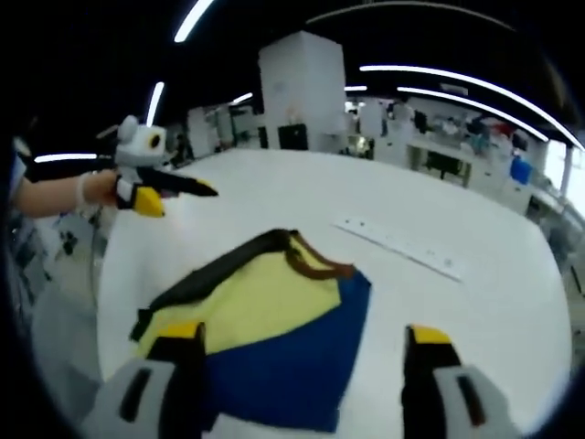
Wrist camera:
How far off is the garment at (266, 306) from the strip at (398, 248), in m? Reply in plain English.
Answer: Going straight from the strip at (398, 248) to the garment at (266, 306) covers 0.259 metres.
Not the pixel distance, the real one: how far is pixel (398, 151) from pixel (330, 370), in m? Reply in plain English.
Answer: The vector from pixel (398, 151) to pixel (330, 370) has a length of 2.236 metres.
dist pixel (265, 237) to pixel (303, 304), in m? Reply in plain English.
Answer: A string stretched from pixel (265, 237) to pixel (303, 304) would measure 0.156 metres.
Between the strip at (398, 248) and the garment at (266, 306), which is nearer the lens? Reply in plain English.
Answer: Between the garment at (266, 306) and the strip at (398, 248), the one that comes first in depth is the garment.
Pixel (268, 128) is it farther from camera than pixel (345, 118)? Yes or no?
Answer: yes
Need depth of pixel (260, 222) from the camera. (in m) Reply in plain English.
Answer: The distance from the camera to pixel (260, 222) is 0.450 metres.
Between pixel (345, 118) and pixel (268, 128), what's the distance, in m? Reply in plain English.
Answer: Measured in 3D, the distance from pixel (345, 118) to pixel (268, 128) is 1.359 metres.
